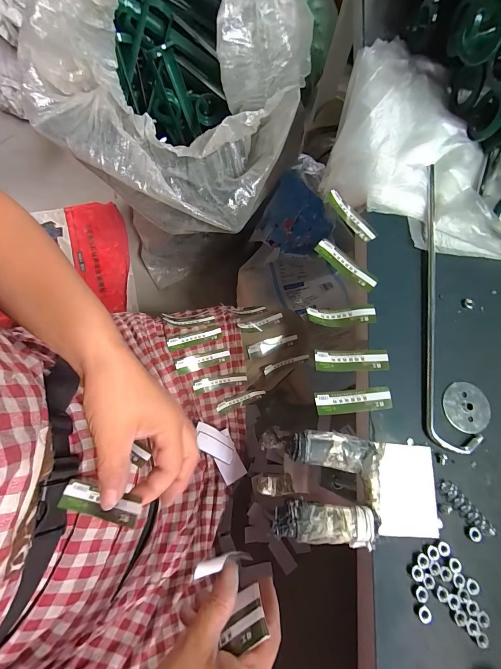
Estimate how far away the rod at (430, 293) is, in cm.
31.9
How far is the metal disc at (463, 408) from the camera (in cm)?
28.9
